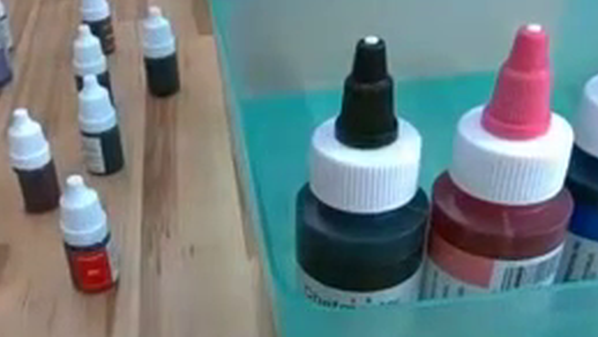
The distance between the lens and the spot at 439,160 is 36.5 cm.
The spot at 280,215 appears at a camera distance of 32.8 cm.
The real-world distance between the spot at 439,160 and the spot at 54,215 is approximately 17.9 cm.
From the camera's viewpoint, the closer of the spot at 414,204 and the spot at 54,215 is the spot at 414,204.
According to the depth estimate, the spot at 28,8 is 55.1 cm from the camera.
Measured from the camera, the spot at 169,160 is 36.9 cm away.
